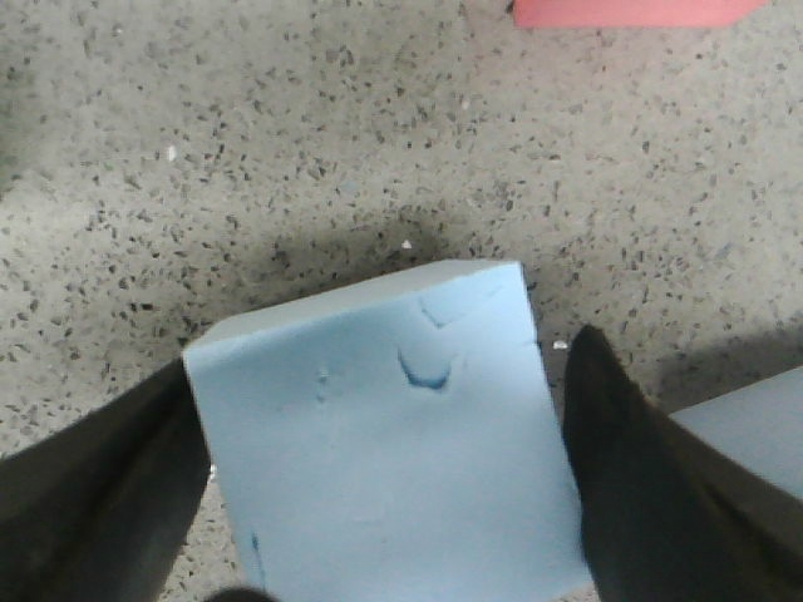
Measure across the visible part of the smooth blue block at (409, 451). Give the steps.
Actual size ≈ 5.7 cm
Edges: (226, 497), (555, 416)
Apparent size = √((555 − 226)² + (497 − 416)²) = 339 px
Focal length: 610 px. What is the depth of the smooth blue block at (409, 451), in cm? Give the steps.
Distance = focal length × actual size ÷ apparent size = 610 × 5.7 ÷ 339 = 10.3 cm
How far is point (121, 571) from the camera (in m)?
0.079
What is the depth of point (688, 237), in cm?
17.4
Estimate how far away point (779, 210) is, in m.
0.177
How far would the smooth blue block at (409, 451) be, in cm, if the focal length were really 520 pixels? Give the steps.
Distance = focal length × actual size ÷ apparent size = 520 × 5.7 ÷ 339 = 8.7 cm
